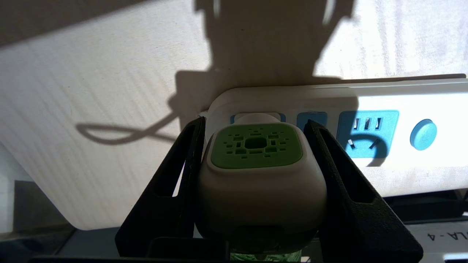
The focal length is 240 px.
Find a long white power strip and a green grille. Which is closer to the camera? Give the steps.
Long white power strip: pixel (431, 99), depth ≈ 15.0 cm
Green grille: pixel (254, 145), depth ≈ 10.3 cm
Comparison: 10.3 < 15.0
Closer to the camera: green grille
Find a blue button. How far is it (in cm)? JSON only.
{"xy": [425, 130], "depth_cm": 16.3}
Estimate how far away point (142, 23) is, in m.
0.15
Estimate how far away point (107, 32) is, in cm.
15.4
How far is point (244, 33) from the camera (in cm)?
14.9
